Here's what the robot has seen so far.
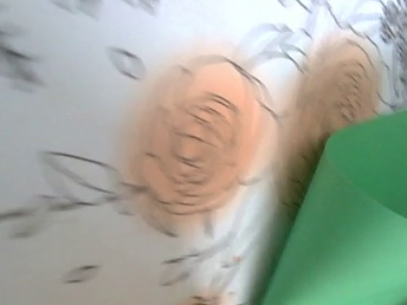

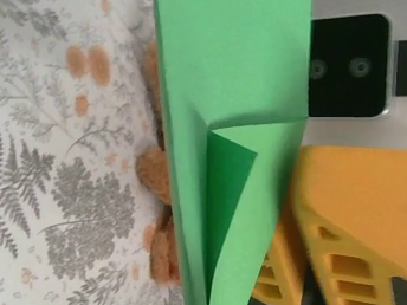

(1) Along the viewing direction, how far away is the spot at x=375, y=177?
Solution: It's about 112 mm away.
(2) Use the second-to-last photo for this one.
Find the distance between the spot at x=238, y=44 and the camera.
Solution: Roughly 76 mm.
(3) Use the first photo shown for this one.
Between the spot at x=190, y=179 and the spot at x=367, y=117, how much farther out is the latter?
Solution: Just about 41 mm.
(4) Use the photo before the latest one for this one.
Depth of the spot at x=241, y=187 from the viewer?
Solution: 87 mm.
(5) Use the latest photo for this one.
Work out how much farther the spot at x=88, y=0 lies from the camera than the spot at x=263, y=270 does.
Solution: 310 mm, approximately.
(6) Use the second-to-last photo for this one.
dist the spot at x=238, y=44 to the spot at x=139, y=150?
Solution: My estimate is 24 mm.
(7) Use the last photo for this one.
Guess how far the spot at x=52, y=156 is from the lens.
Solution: It's roughly 379 mm from the lens.
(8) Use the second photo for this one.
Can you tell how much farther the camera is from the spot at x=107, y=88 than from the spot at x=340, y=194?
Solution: The spot at x=107, y=88 is farther by 361 mm.
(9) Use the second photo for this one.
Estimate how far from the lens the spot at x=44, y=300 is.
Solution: I'd say 354 mm.
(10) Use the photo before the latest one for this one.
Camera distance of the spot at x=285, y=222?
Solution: I'd say 102 mm.
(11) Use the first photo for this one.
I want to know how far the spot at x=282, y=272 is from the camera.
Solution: I'd say 100 mm.
